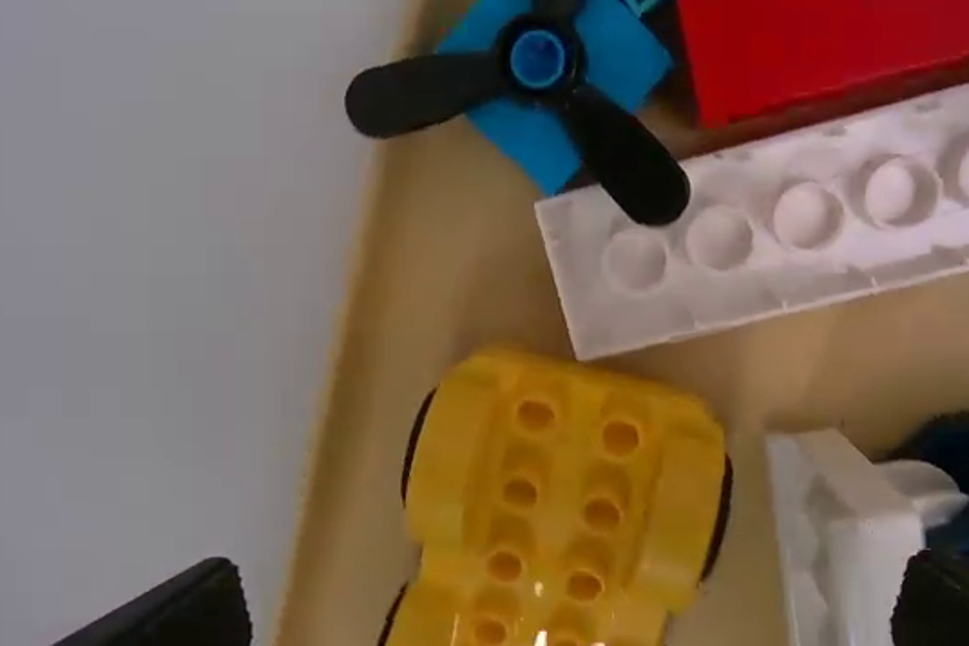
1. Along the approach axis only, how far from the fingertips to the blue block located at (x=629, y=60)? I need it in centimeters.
Approx. 6.0 centimeters
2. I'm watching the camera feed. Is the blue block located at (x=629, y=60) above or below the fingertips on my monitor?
Above
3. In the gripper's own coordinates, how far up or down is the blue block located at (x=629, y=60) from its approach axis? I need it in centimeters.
Up: 6.2 centimeters
